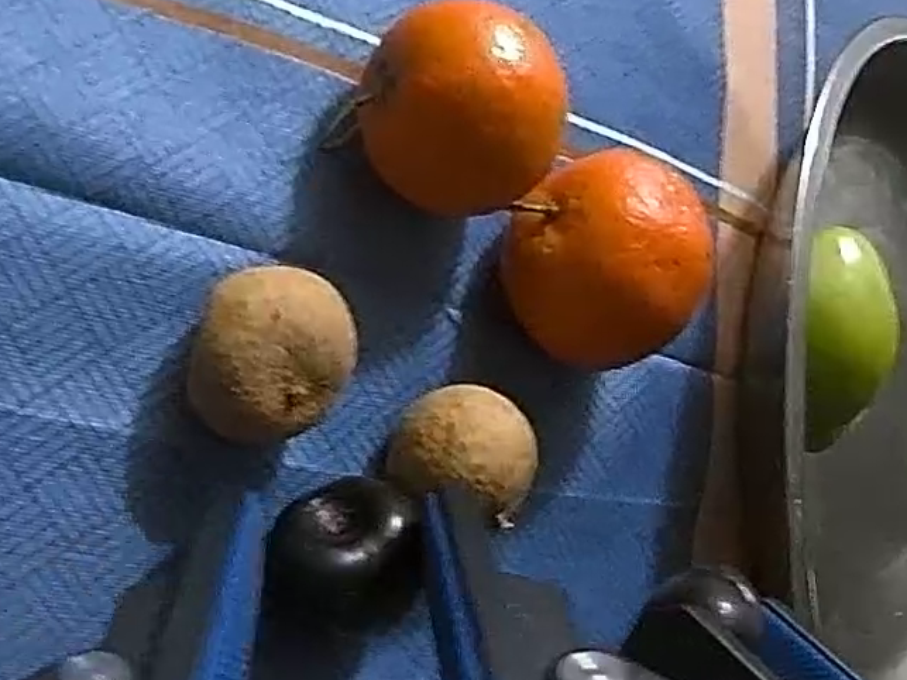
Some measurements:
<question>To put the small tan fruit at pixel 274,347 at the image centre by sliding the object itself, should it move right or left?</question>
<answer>Right.</answer>
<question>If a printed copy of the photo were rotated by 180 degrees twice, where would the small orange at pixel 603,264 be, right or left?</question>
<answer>Right.</answer>
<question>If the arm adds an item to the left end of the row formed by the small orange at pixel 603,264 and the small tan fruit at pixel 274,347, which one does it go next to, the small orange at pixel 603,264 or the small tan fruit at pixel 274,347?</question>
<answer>The small tan fruit.</answer>
